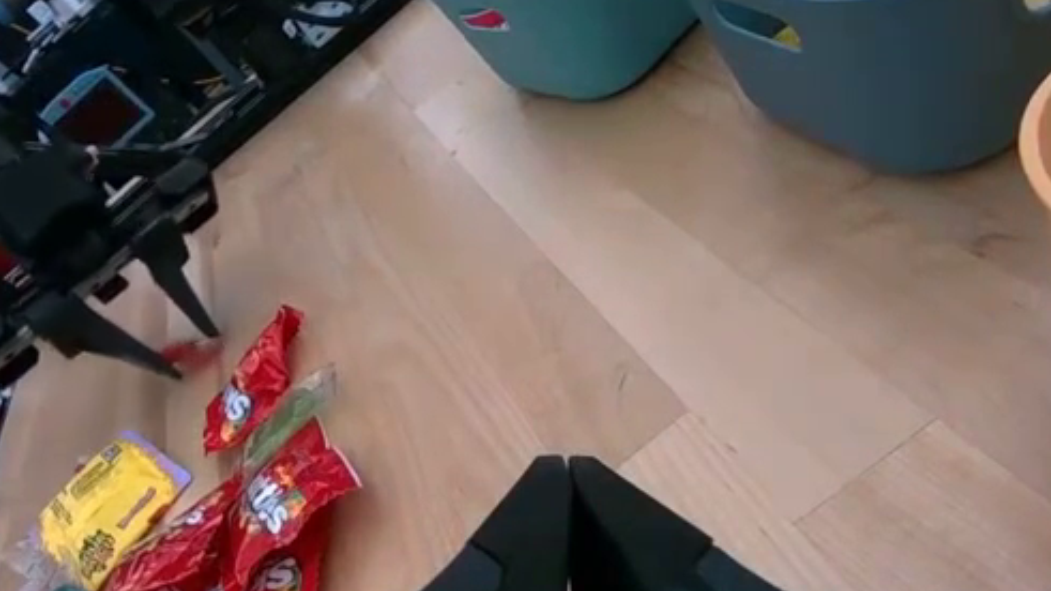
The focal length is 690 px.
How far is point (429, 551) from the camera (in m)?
0.252
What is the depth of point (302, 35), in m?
0.657
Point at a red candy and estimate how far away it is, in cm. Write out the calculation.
Position in the image: (245, 405)
Edges: (207, 453), (300, 325)
Apparent size = √((300 - 207)² + (453 - 325)²) = 158 px
Physical size ≈ 8.7 cm
Depth = focal length × physical size / apparent size = 690 × 8.7 / 158 = 38.0 cm
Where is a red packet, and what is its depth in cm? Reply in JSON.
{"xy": [307, 478], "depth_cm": 28.6}
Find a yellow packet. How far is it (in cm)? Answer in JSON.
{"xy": [129, 482], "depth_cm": 37.1}
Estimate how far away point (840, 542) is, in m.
0.180
